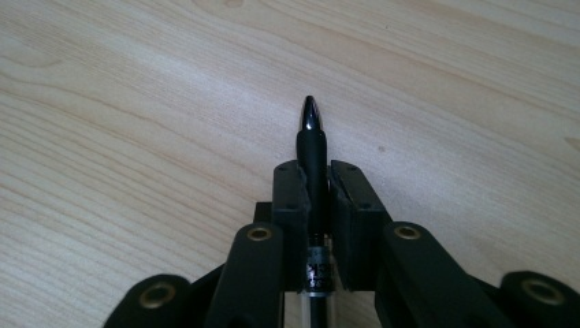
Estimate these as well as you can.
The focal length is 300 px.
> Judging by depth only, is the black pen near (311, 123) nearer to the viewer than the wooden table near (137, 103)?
yes
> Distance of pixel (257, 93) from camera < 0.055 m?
no
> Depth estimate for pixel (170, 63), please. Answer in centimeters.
about 13.5 cm
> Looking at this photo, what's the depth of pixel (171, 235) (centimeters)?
about 11.1 cm
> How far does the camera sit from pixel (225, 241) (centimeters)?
about 11.0 cm
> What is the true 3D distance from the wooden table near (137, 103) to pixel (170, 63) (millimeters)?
about 23 mm
